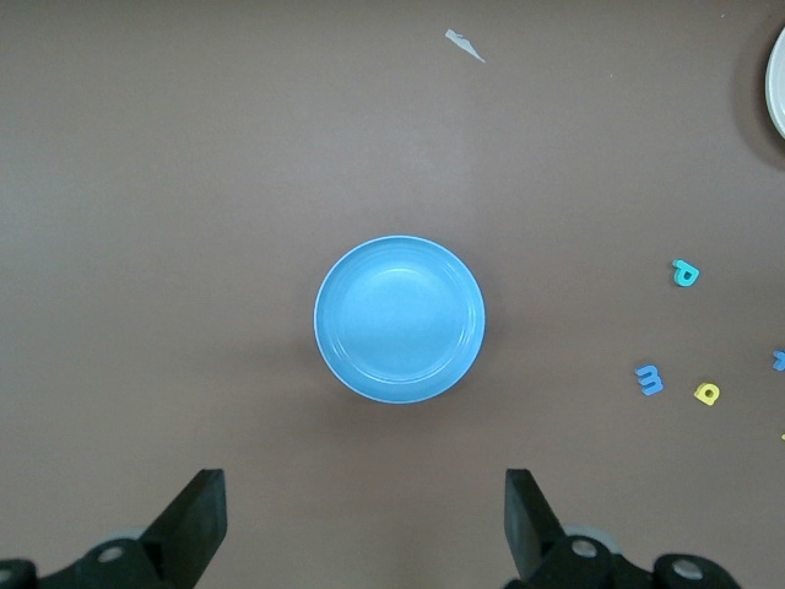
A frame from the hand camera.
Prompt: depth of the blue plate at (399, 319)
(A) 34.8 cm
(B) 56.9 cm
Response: B

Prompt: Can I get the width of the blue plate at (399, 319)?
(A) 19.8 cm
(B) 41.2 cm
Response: A

